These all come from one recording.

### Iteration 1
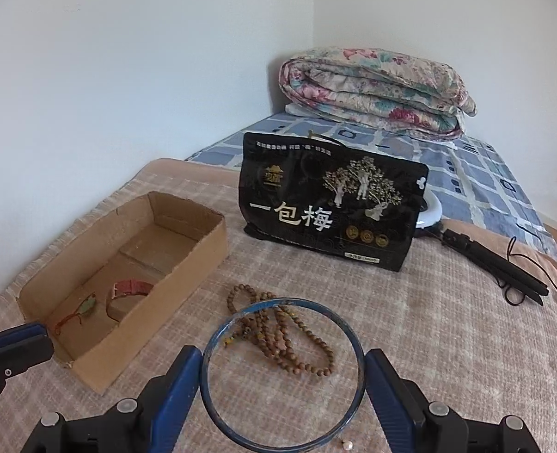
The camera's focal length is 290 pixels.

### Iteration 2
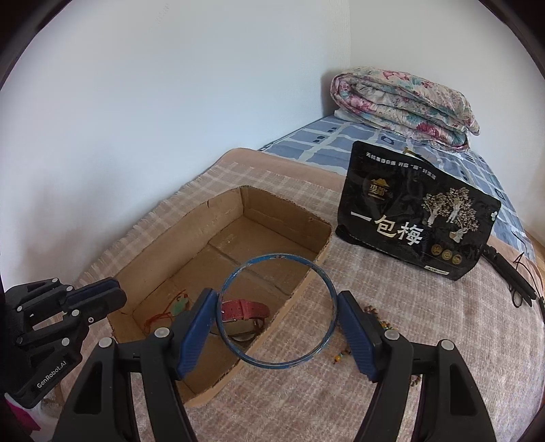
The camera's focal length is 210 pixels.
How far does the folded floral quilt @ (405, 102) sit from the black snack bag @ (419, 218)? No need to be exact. 81 cm
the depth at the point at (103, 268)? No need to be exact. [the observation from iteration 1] 36 cm

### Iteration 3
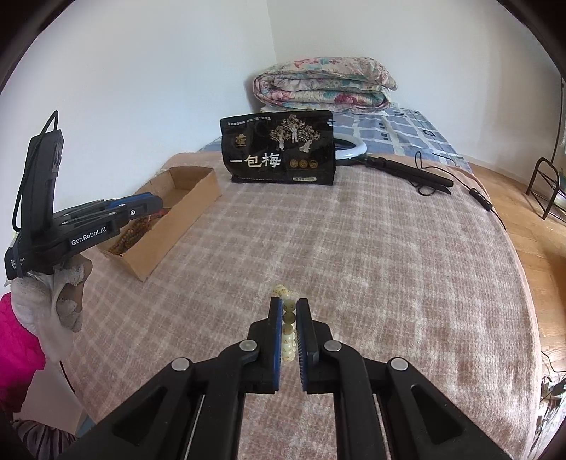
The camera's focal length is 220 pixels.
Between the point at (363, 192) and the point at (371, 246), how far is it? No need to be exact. 14 cm
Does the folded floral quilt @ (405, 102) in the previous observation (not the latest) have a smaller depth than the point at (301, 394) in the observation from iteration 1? no
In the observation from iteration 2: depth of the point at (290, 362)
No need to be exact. 10 cm
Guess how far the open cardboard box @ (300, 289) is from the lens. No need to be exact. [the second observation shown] 21 cm
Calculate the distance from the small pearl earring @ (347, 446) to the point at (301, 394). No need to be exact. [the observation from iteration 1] 7 cm
